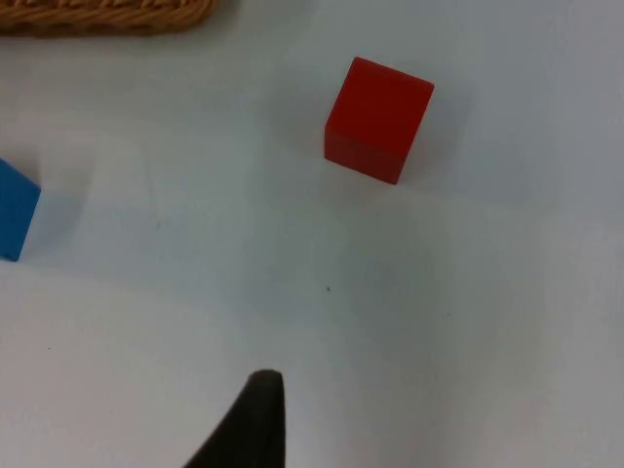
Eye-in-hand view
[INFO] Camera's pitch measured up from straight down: 15 deg
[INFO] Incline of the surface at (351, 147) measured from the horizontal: 88 deg
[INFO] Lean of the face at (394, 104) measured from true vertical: 89 deg
